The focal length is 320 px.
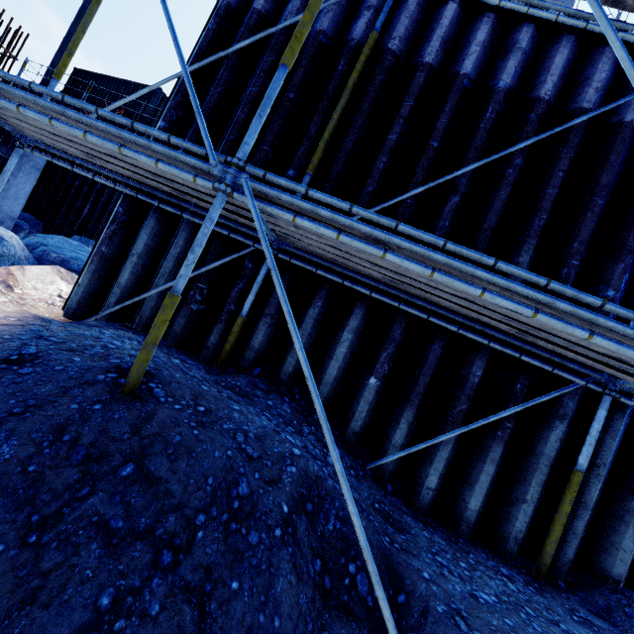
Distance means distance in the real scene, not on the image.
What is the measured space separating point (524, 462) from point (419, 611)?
2.15 meters

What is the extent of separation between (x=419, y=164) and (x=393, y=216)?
0.72 meters

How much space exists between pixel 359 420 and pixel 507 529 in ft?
6.34

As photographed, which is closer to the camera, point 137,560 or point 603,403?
point 137,560

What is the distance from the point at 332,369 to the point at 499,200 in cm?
284

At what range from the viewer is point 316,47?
14.0 feet

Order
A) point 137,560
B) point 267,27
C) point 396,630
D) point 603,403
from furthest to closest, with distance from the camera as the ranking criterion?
point 267,27 → point 603,403 → point 396,630 → point 137,560

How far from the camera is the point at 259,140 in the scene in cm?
434

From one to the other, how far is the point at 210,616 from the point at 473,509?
298 cm

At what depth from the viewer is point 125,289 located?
4.20m

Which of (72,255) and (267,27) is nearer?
(267,27)

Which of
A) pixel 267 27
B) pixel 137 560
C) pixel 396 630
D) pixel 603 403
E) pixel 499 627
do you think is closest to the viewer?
pixel 137 560

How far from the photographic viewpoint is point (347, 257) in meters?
3.26

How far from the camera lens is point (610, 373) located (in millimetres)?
3098

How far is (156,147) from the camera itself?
98.1 inches

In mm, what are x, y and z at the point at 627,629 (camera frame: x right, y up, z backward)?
(2840, -2858, -2898)

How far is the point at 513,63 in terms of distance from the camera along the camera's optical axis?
156 inches

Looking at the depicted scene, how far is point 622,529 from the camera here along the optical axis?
3311 millimetres

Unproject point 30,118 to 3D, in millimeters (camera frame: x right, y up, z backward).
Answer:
(-3119, 2160, -3447)

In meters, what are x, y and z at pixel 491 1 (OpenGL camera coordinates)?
(2.18, 3.94, -3.96)

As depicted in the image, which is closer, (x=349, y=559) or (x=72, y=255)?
(x=349, y=559)

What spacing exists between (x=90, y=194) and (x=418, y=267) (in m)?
16.4

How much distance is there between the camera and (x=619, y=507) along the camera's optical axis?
3.38m
